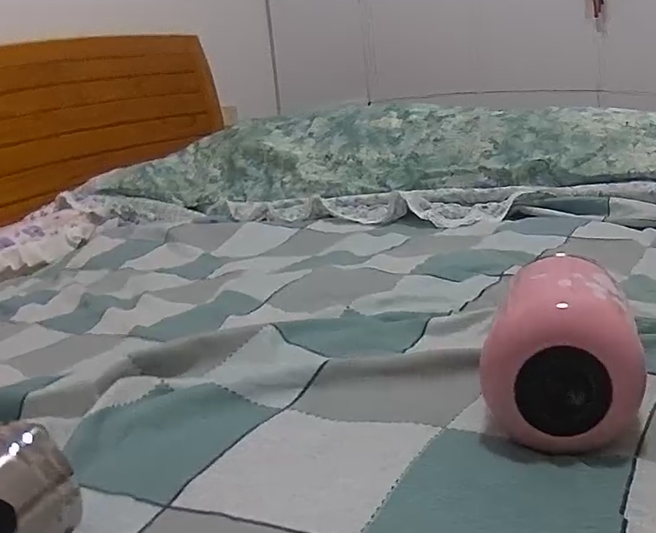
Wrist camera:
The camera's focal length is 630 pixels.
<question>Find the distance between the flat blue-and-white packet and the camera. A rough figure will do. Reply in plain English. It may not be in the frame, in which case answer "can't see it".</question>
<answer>can't see it</answer>
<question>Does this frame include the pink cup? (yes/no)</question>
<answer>Yes</answer>
